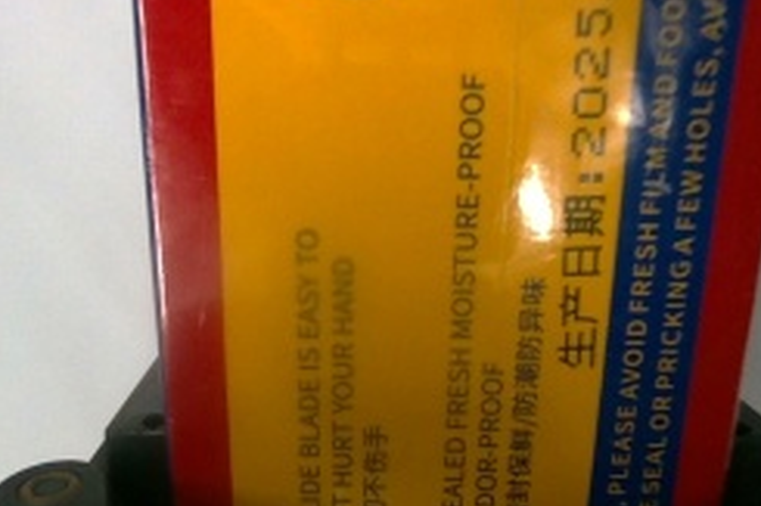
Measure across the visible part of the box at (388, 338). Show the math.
True size ≈ 5.6 cm
Edge pixels: (163, 338), (743, 338)
Size in the image = 743 - 163 = 580 px
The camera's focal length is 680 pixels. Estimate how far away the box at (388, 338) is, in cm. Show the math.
Depth = focal length · true size / size in the image = 680 · 5.6 / 580 = 6.6 cm
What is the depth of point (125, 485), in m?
0.076
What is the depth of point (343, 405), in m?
0.067
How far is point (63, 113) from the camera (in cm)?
16.6
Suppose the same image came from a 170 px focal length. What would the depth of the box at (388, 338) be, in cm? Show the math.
Depth = focal length · true size / size in the image = 170 · 5.6 / 580 = 1.6 cm
